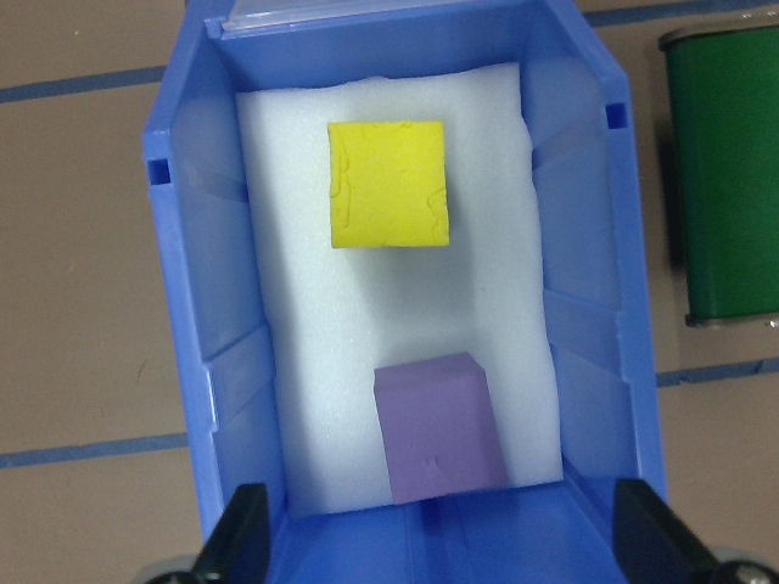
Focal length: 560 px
The yellow block at (x=387, y=187) measures 6 centimetres across.
The purple block at (x=442, y=447) appears at a camera distance of 29 centimetres.
The yellow block at (x=387, y=187) appears at a camera distance of 28 centimetres.
The camera is separated from the blue bin at (x=539, y=534) by 31 centimetres.
